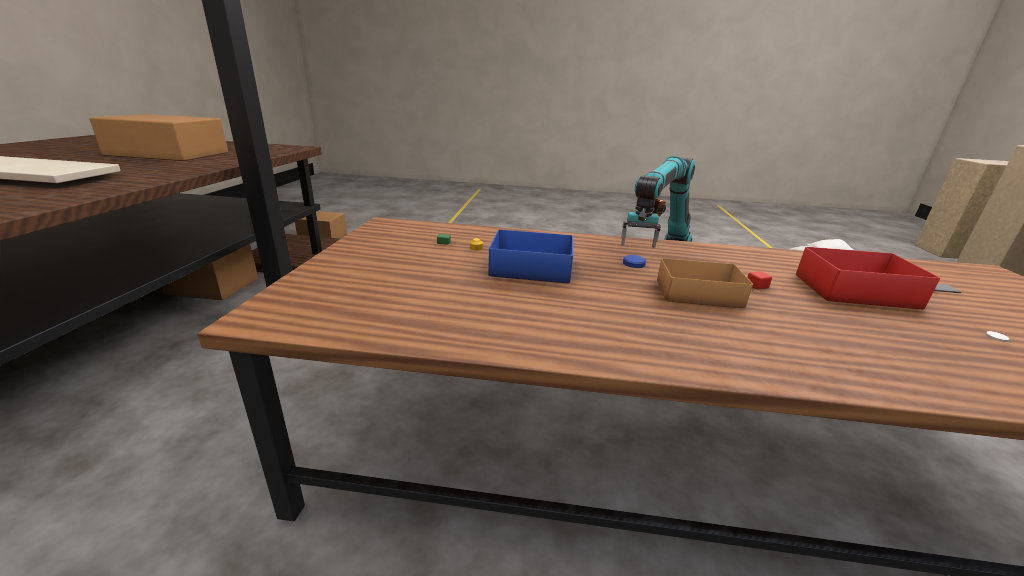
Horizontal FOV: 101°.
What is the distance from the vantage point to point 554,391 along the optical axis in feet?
7.33

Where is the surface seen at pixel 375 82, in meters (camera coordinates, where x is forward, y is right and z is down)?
(6.384, -2.037, -3.066)

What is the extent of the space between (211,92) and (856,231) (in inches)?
304.11

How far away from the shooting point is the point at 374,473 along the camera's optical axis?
67.89 inches

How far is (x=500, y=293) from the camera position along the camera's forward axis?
56.83 inches

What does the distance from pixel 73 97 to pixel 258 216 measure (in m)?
2.53

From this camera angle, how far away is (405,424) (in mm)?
1977

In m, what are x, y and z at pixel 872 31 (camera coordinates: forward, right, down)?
(5.399, 4.550, -3.237)

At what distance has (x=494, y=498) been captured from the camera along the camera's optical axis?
139.2 centimetres

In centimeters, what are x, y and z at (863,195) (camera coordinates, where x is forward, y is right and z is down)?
(621.0, 510.2, -134.3)

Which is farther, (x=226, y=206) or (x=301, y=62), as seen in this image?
(x=301, y=62)

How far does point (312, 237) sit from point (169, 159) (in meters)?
1.09

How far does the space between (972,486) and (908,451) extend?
218 mm

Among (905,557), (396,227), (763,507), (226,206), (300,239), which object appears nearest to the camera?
(905,557)

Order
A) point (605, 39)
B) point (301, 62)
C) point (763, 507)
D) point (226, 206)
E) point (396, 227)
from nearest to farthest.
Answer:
1. point (763, 507)
2. point (396, 227)
3. point (226, 206)
4. point (605, 39)
5. point (301, 62)

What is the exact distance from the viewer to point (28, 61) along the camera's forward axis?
10.367ft

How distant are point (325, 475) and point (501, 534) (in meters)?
0.64

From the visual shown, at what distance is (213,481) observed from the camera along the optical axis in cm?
166.0

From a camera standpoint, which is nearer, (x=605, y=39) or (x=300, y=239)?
(x=300, y=239)

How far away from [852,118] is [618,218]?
365.7 cm

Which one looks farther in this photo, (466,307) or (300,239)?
(300,239)

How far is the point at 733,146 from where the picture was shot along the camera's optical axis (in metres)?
6.15

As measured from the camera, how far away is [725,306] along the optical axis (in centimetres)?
141.9
